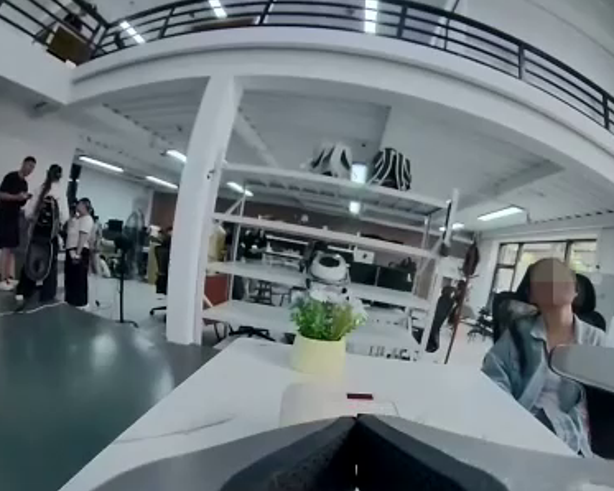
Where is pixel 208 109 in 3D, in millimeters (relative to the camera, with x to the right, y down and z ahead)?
(-834, -1129, 1982)

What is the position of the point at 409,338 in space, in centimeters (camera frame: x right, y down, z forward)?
(89.0, 81.6, 195.2)

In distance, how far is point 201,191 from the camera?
1956mm

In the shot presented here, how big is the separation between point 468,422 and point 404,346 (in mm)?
1613

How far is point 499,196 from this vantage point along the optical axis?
2.899 meters

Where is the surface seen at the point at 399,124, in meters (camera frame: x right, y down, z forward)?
(0.932, -1.330, 2.467)

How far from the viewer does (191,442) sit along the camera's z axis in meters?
0.254

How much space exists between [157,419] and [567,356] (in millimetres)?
485

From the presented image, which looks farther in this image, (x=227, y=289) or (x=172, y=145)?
(x=172, y=145)

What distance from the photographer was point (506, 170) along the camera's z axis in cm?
249.7

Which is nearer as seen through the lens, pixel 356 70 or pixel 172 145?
pixel 356 70

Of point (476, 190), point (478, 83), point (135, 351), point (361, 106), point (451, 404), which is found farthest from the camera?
point (476, 190)

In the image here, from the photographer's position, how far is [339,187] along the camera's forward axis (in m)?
1.984

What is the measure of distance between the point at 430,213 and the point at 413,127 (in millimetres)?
1014

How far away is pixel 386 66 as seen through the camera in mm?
1739

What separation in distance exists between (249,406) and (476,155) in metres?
3.260

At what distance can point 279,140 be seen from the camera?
378.5 centimetres

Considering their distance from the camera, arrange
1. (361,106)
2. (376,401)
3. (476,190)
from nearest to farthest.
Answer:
(376,401) < (361,106) < (476,190)

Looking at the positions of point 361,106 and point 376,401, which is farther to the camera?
point 361,106

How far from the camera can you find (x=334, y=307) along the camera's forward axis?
50.9 centimetres

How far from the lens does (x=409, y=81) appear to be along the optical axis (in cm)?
170.3

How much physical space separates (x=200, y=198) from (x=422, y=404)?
2.018 metres

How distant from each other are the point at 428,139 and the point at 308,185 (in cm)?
156.4
